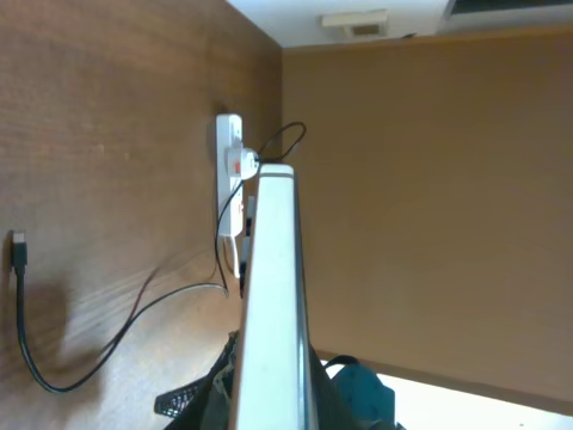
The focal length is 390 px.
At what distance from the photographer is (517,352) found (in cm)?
92.0

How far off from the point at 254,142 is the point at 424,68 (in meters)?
0.43

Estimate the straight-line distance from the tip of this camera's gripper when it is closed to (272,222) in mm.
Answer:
32

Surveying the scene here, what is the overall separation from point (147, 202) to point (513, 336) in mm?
886

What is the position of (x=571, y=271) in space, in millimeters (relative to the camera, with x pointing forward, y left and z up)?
(860, -626, -125)

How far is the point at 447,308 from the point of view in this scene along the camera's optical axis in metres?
0.95

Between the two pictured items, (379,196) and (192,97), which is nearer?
(192,97)

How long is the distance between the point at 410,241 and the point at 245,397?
0.94 meters

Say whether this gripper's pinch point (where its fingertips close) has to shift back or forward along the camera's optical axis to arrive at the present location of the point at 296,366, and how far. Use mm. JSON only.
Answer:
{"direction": "back", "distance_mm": 22}

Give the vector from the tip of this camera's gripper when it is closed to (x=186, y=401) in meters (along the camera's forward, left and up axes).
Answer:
(0.324, 0.106, -0.171)

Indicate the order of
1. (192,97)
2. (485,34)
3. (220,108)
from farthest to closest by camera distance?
(485,34) > (220,108) > (192,97)

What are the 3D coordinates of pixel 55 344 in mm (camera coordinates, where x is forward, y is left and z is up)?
(340, 208, -116)

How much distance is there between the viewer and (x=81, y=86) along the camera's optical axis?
356 mm

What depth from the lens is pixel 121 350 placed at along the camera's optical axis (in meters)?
0.43

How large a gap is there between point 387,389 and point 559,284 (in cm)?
70.2

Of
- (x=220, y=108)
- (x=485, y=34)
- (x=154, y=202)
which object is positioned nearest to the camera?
(x=154, y=202)

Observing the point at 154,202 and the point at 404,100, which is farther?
the point at 404,100

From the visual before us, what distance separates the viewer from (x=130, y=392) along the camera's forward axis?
44.8cm

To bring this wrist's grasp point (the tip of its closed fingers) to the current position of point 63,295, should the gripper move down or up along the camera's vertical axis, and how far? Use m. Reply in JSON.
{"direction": "down", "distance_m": 0.040}

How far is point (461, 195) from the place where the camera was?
90.3 centimetres

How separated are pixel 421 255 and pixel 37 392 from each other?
0.83 meters

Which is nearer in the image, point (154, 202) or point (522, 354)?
point (154, 202)

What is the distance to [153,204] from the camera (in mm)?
477

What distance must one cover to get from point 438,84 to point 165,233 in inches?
27.94

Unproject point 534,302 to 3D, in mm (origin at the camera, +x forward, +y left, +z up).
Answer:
(891, -564, -200)

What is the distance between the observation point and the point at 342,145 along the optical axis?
971mm

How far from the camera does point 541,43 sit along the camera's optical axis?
82.0cm
